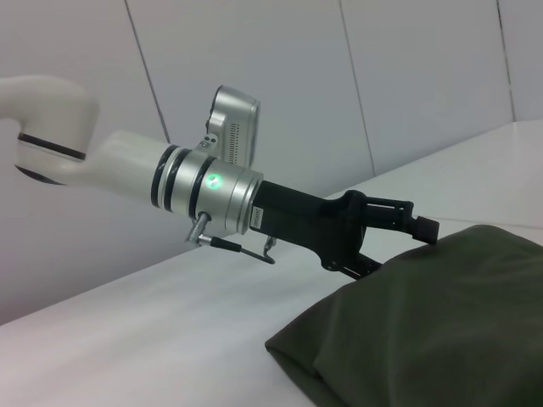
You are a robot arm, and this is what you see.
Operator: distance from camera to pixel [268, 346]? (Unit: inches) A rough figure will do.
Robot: Close to 17 inches.
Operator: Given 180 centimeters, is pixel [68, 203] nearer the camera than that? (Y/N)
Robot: Y
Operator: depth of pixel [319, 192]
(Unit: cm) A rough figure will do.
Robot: The camera is 101 centimeters from pixel [319, 192].
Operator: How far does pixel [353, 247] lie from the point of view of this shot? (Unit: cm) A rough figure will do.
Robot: Around 45 centimeters.
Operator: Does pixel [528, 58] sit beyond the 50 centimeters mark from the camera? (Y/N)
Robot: Y
